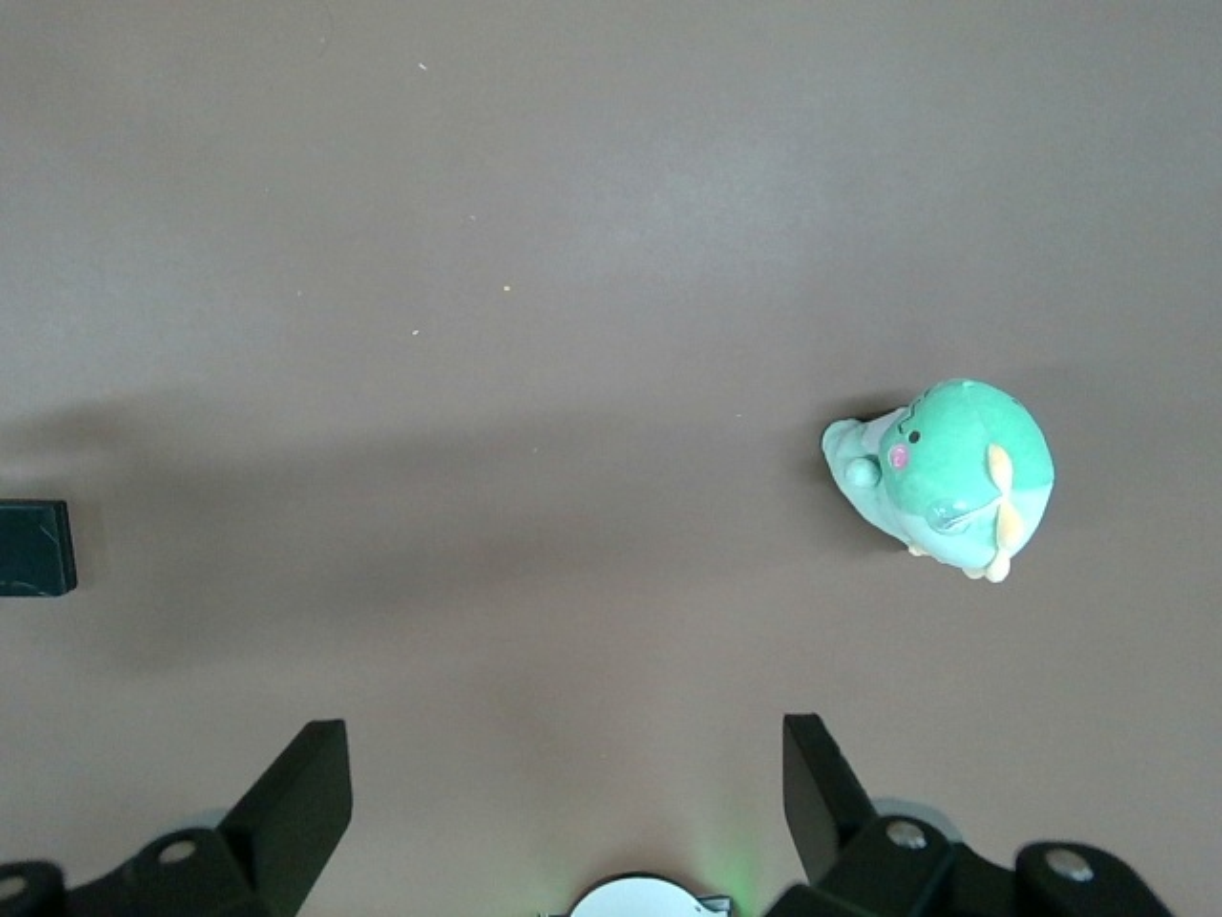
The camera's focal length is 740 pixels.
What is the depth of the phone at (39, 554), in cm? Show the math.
Physical size ≈ 8.8 cm
Opposite edges: (39, 499), (39, 597)
Size in the image = 597 - 499 = 98 px
Distance = focal length × physical size / size in the image = 740 × 8.8 / 98 = 66.4 cm
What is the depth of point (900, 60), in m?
0.560
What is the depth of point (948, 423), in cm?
45.7
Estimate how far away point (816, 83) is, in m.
0.564
